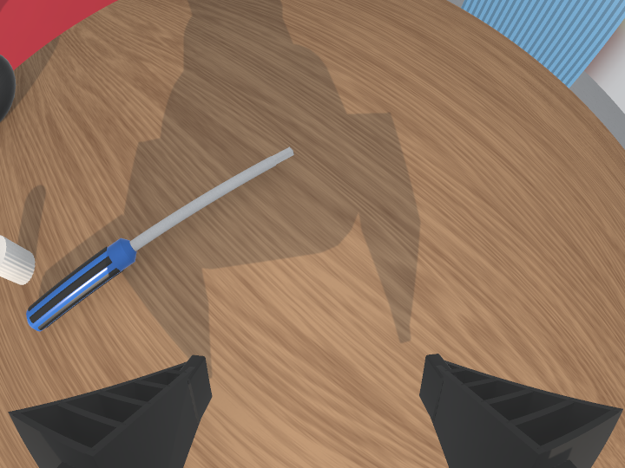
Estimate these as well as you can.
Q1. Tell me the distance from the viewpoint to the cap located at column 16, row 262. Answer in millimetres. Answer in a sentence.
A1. The cap located at column 16, row 262 lies at roughly 90 mm from the camera.

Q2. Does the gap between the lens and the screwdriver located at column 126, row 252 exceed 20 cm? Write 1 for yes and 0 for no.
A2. 0

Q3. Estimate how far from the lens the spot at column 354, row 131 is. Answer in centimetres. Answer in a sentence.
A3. Along the camera's viewing axis, the spot at column 354, row 131 is 15.0 cm out.

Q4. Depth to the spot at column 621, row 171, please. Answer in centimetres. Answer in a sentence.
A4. The spot at column 621, row 171 appears at a camera distance of 18.6 cm.

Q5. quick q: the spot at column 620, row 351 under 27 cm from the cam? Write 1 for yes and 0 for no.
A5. 1

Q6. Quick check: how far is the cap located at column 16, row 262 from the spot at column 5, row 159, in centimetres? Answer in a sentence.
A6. The spot at column 5, row 159 lies at a distance from the cap located at column 16, row 262 of about 10.6 cm.

